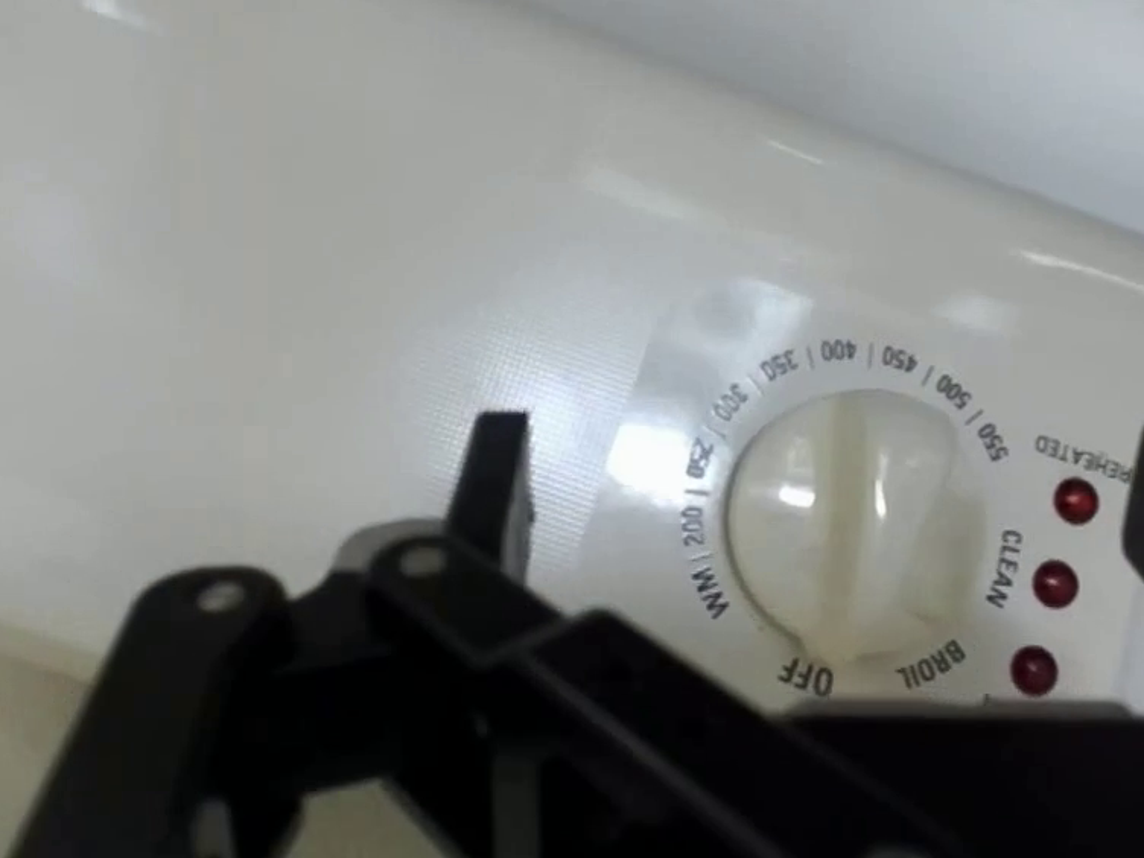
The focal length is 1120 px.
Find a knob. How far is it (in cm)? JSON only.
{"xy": [848, 528], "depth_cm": 21.4}
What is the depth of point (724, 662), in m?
0.22
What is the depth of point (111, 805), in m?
0.08
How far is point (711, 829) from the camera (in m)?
0.07
